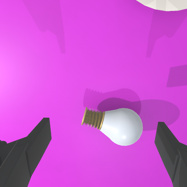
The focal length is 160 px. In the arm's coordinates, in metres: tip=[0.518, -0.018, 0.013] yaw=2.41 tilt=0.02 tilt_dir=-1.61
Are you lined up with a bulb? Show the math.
Bulb: at (116, 124)
Where the gripper would land: (105, 94)
Gap right in the picture ~ 0.016 m
Gap up in the picture ~ -0.024 m
Picture right, in the arm's axes = (cos(yaw), sin(yaw)) = (cos(2.41), sin(2.41)) = (-0.744, 0.668)
Picture up, in the arm's axes = (-sin(yaw), cos(yaw)) = (-0.668, -0.744)
Move = gap right * picture right + gap up * picture up = 0.016 * (-0.744, 0.668) + (-0.024) * (-0.668, -0.744) = (0.004, 0.029) m
New position = tip + move = (0.518, -0.018) + (0.004, 0.029) = (0.522, 0.011) m
Distance to move = sqrt(0.004**2 + 0.029**2) = 0.029 m
Lined up (within 0.02 m)? 0.029 >= 0.02, so no
